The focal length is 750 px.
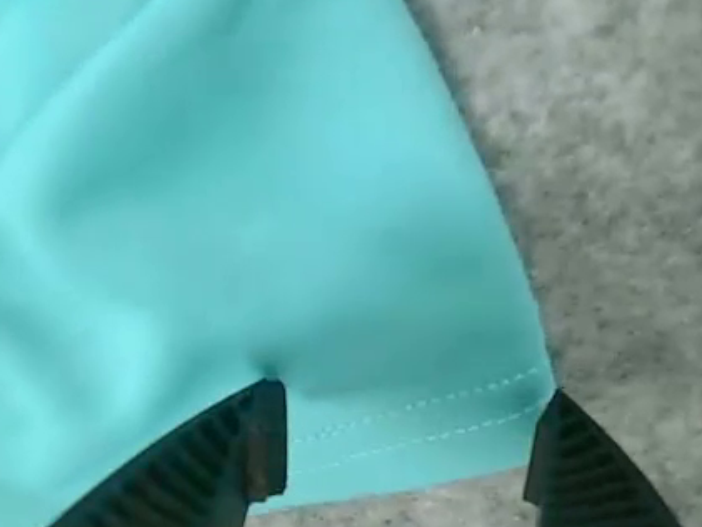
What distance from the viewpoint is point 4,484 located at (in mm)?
144

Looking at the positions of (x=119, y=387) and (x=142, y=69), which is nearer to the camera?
(x=142, y=69)

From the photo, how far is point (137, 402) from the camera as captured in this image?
13.4 cm

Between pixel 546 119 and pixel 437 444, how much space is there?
0.060m

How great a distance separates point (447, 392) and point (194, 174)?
0.056 meters

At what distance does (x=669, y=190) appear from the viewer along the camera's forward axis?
0.112m

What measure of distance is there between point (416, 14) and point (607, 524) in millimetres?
70

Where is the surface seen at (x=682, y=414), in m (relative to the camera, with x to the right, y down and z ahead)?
(0.058, 0.026, 0.132)

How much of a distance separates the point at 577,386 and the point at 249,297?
5.8 cm

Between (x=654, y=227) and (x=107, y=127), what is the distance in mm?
83

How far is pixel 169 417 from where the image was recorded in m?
0.135

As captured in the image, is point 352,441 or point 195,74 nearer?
point 195,74

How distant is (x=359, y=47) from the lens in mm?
104

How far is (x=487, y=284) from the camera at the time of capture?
0.117m

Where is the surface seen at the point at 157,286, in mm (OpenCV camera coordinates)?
(-32, 4, 124)

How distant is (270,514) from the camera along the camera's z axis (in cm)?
14.7

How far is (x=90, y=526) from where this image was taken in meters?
0.092

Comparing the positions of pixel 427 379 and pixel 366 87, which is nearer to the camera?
pixel 366 87

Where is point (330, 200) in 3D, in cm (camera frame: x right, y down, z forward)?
(-0.3, -0.9, 11.4)

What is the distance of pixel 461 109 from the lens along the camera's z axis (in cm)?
10.7

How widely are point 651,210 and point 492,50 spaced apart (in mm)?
35
